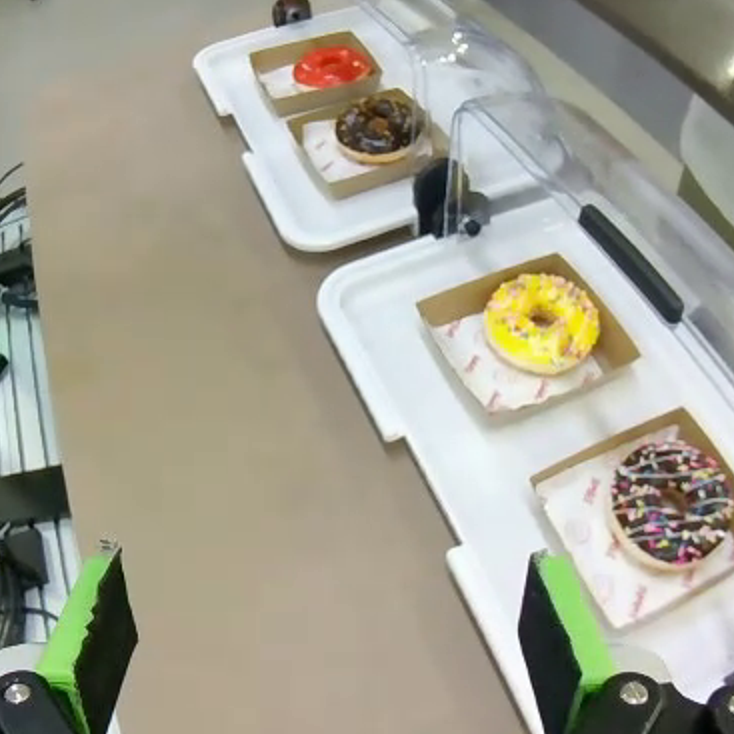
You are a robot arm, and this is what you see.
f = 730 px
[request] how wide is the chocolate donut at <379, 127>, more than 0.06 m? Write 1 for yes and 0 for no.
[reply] 1
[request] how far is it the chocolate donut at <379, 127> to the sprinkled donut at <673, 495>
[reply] 0.495 m
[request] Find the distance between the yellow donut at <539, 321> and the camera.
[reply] 0.576 m
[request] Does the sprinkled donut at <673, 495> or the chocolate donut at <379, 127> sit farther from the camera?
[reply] the chocolate donut
